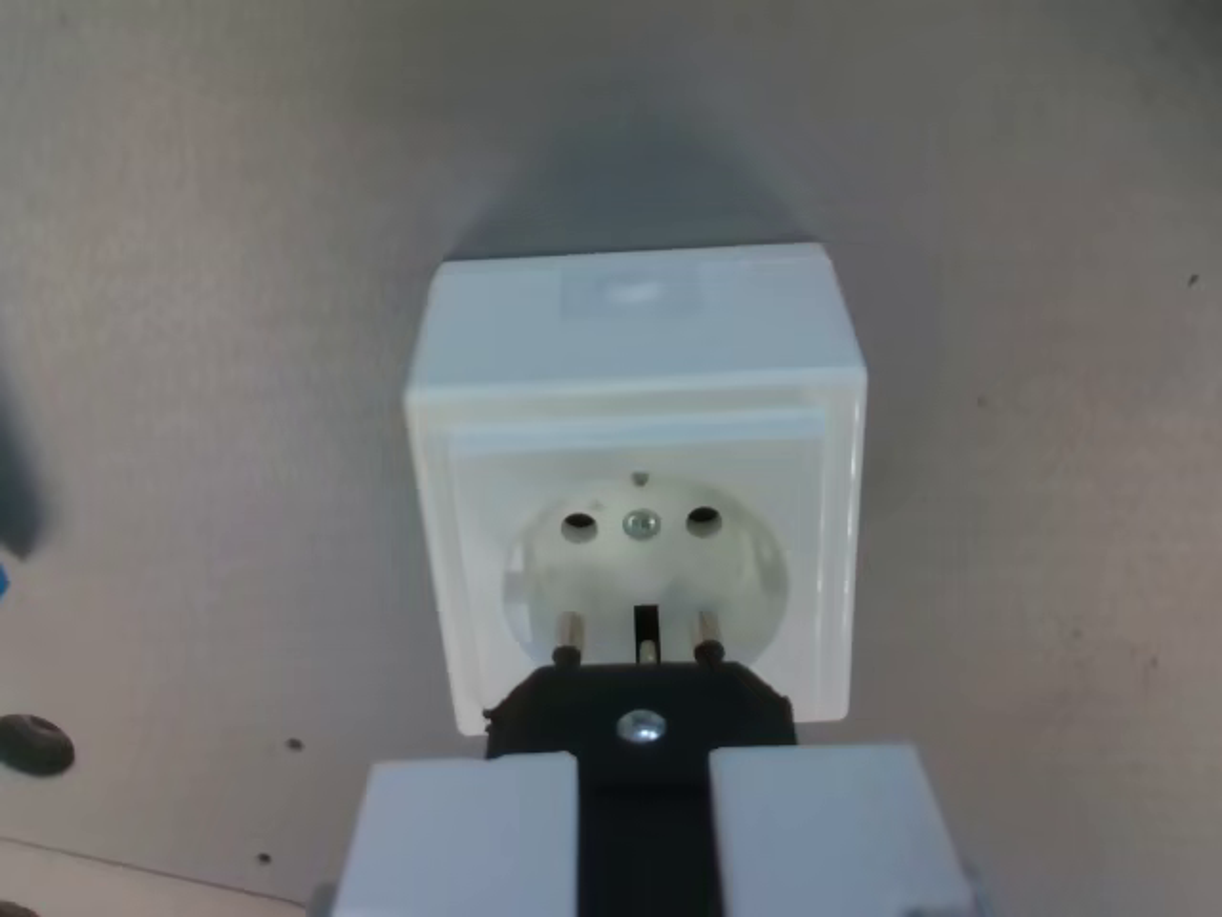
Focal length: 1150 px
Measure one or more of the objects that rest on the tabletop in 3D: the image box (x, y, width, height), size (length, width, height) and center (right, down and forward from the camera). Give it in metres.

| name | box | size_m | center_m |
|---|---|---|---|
| white power socket | [405, 245, 462, 491] | [0.059, 0.057, 0.050] | [0.004, 0.002, 0.181] |

